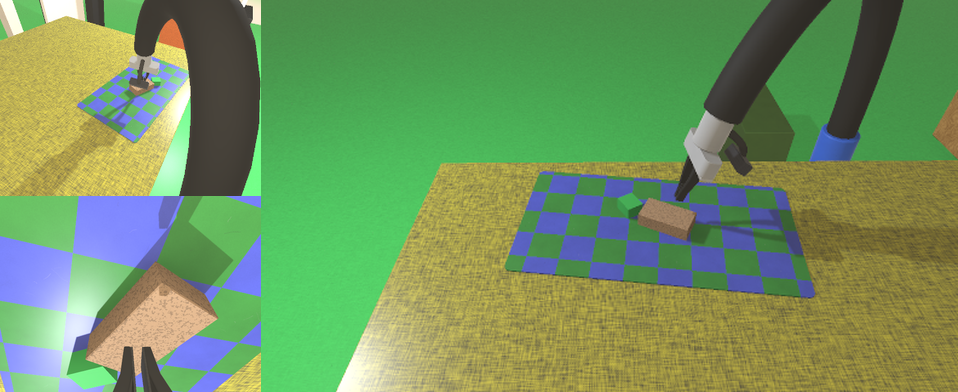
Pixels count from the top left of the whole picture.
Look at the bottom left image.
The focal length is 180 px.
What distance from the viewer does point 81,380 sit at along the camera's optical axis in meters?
0.187

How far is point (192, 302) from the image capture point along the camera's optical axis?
121 mm

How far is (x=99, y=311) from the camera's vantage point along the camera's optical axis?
0.163 m

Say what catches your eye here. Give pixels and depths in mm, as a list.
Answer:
- box (150, 319): 129 mm
- block (89, 371): 177 mm

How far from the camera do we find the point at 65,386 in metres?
0.246

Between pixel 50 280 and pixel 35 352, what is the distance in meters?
0.103

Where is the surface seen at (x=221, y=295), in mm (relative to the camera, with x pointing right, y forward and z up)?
(77, 156, -2)

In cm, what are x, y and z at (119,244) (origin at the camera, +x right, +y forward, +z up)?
(-0.8, 12.4, 3.4)

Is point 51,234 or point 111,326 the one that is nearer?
point 51,234

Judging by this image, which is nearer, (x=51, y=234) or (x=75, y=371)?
(x=51, y=234)

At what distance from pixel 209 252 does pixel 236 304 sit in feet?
0.207

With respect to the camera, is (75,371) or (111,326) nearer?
(111,326)

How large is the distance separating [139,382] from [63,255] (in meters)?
0.197

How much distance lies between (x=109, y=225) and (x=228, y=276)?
9.8 centimetres

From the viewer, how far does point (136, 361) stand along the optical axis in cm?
16.3

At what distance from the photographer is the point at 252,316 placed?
0.173m

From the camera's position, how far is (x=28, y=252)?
0.408 ft

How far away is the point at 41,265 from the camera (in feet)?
0.430
